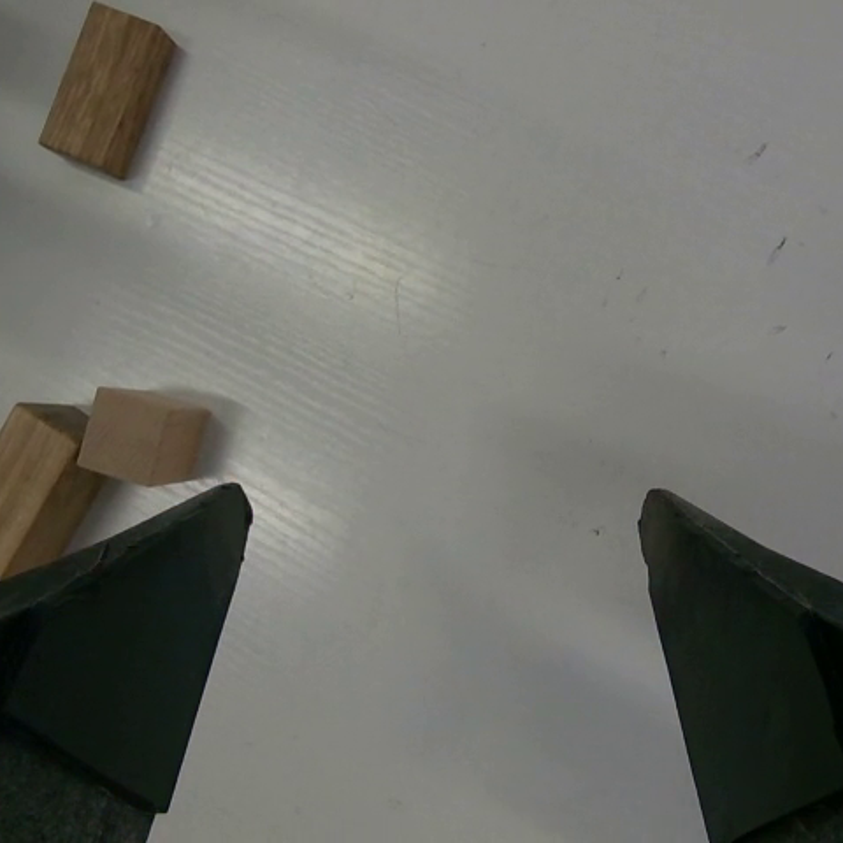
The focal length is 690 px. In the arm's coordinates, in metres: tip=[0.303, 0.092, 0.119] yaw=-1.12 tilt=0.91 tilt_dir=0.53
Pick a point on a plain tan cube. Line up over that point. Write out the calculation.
Plain tan cube: at (144, 434)
Spot straight below the gripper: (487, 476)
Offset right in the picture ≈ -0.119 m
Offset up in the picture ≈ 0.015 m
Picture right, in the arm's axes = (cos(yaw), sin(yaw)) = (cos(-1.12), sin(-1.12)) = (0.436, -0.900)
Picture up, in the arm's axes = (-sin(yaw), cos(yaw)) = (0.900, 0.436)
Move = offset right * picture right + offset up * picture up = -0.119 * (0.436, -0.900) + 0.015 * (0.900, 0.436) = (-0.038, 0.114) m
Target = tip + move = (0.303, 0.092) + (-0.038, 0.114) = (0.265, 0.206) m
Distance to move = sqrt((-0.038)^2 + 0.114^2) = 0.120 m
Lined up to begin with (within 0.02 m)? 0.120 >= 0.02, so no
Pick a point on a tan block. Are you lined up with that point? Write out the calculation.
Tan block: at (118, 69)
Spot straight below the gripper: (487, 476)
Offset right in the picture ≈ -0.139 m
Offset up in the picture ≈ 0.155 m
Picture right, in the arm's axes = (cos(yaw), sin(yaw)) = (cos(-1.12), sin(-1.12)) = (0.436, -0.900)
Picture up, in the arm's axes = (-sin(yaw), cos(yaw)) = (0.900, 0.436)
Move = offset right * picture right + offset up * picture up = -0.139 * (0.436, -0.900) + 0.155 * (0.900, 0.436) = (0.079, 0.193) m
Target = tip + move = (0.303, 0.092) + (0.079, 0.193) = (0.382, 0.285) m
Distance to move = sqrt(0.079^2 + 0.193^2) = 0.209 m
Lined up (within 0.02 m)? 0.209 >= 0.02, so no
